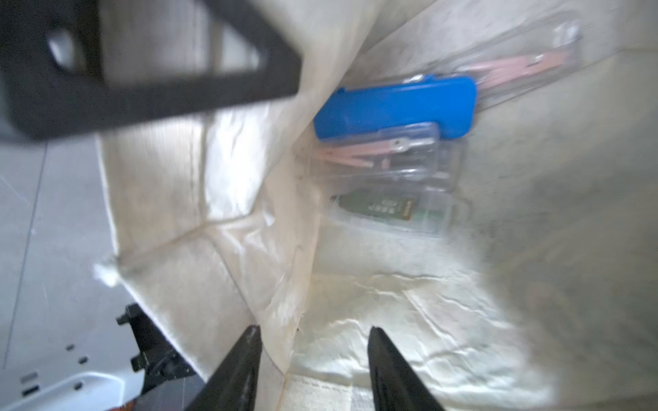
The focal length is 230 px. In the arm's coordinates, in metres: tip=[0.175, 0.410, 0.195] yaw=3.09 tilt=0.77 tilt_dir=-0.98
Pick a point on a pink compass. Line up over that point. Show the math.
Pink compass: at (385, 160)
Going straight down, the gripper lands at: (392, 284)
Error right in the picture ≈ -0.010 m
Error up in the picture ≈ 0.113 m
Picture right, in the arm's axes = (cos(yaw), sin(yaw)) = (cos(3.09), sin(3.09)) = (-0.999, 0.052)
Picture up, in the arm's axes = (-sin(yaw), cos(yaw)) = (-0.052, -0.999)
Move = error right × picture right + error up × picture up = -0.010 × (-0.999, 0.052) + 0.113 × (-0.052, -0.999) = (0.004, -0.113) m
Goal = tip + move = (0.175, 0.410) + (0.004, -0.113) = (0.179, 0.297) m
Length of the move = √(0.004² + (-0.113)²) = 0.113 m
Lined up before the move (within 0.02 m)? 0.113 ≥ 0.02, so no
